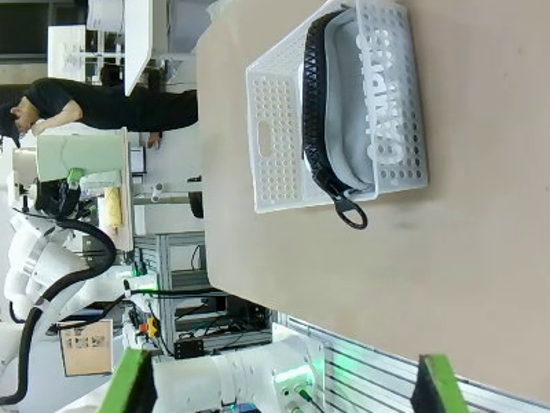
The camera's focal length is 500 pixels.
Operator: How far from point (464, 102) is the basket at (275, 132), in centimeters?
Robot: 34.2
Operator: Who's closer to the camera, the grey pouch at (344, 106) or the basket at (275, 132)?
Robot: grey pouch
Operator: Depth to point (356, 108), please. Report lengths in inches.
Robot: 18.9
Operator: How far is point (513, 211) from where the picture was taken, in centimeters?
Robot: 39.6
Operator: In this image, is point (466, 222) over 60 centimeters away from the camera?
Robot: No
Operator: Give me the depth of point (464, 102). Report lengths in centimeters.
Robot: 43.9
